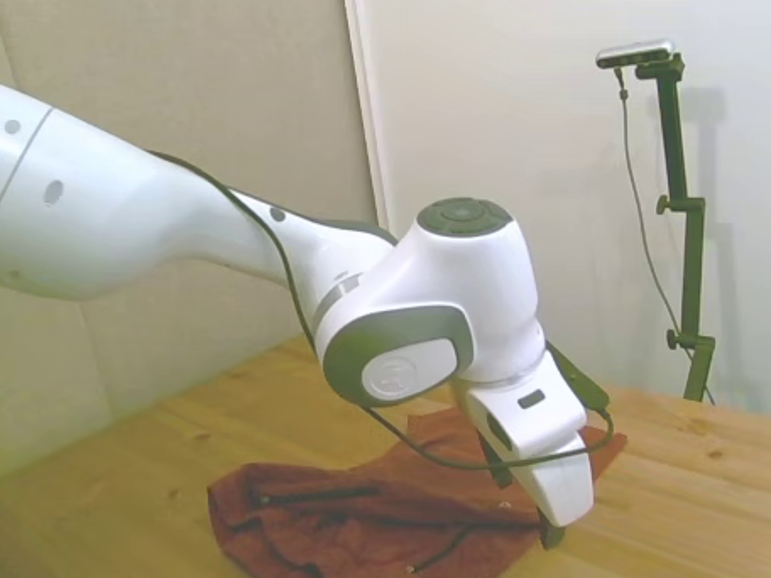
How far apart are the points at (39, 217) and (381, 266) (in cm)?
21.6
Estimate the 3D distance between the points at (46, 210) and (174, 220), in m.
0.09
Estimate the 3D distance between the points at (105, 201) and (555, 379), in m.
0.34
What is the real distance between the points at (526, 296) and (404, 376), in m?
0.11
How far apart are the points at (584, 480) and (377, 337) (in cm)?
20.3
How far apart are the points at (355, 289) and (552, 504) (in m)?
0.22
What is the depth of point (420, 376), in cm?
46.9
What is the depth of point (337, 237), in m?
0.55
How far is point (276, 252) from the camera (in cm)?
53.5
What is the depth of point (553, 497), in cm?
50.1
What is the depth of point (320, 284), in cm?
51.3
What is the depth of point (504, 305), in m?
0.48
